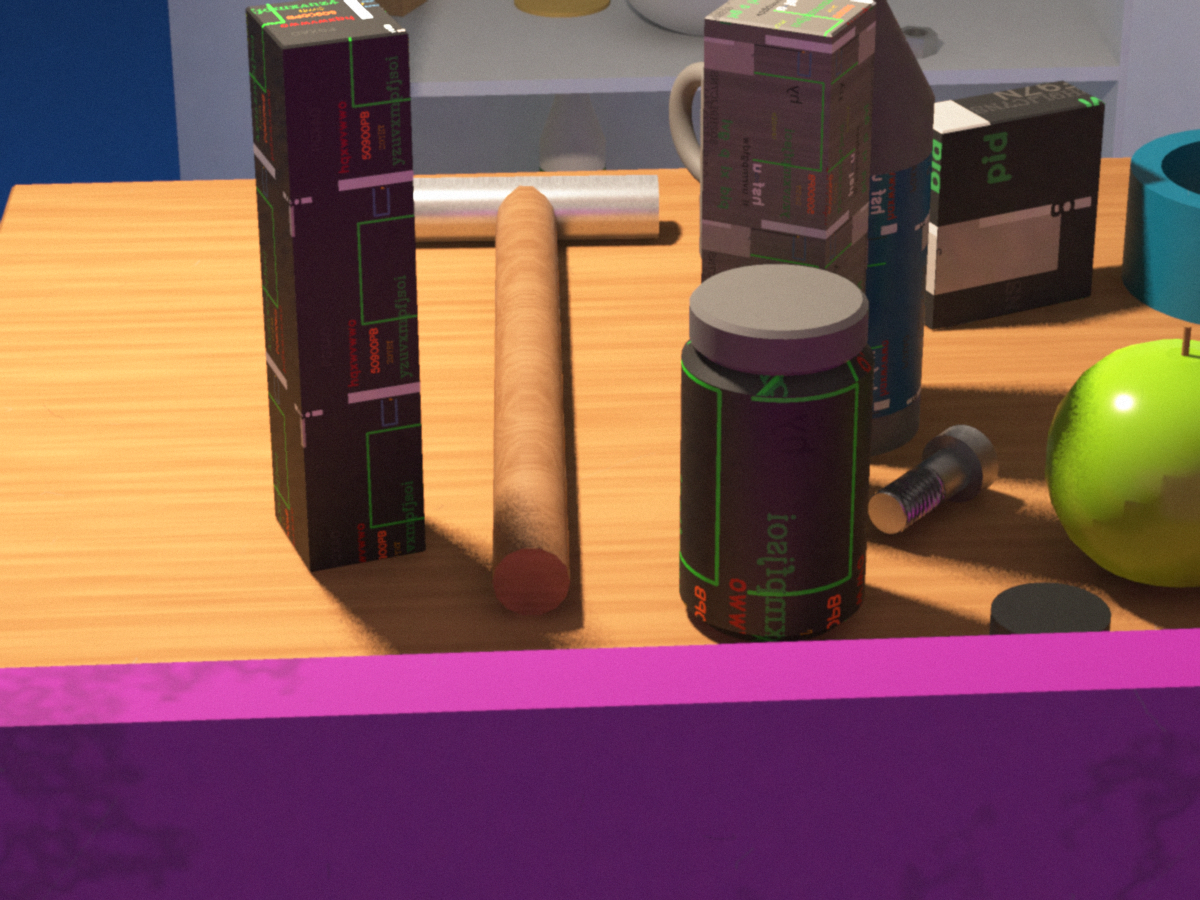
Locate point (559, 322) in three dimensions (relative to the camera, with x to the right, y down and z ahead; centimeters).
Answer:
(-1.5, -4.9, 114.0)

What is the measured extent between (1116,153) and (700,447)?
1.651 meters

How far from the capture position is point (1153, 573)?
0.957 m

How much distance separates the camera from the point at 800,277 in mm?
936

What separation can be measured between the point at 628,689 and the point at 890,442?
0.559 m

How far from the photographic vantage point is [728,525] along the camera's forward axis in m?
0.929

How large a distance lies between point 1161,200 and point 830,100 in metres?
0.261

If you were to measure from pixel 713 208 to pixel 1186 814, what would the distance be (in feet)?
1.565

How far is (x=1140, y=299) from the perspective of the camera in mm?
1192

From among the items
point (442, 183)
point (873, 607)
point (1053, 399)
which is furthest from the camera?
point (442, 183)

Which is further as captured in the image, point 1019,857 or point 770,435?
point 770,435

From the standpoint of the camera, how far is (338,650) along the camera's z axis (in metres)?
0.947

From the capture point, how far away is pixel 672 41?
2.536m

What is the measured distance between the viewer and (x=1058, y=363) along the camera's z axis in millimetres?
1140

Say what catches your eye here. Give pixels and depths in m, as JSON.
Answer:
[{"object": "box", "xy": [338, 277], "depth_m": 0.951}]

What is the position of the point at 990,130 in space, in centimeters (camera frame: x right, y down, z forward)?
(14.9, -12.2, 114.0)

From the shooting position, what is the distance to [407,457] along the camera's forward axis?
3.240 feet

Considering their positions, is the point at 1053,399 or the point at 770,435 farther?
the point at 1053,399
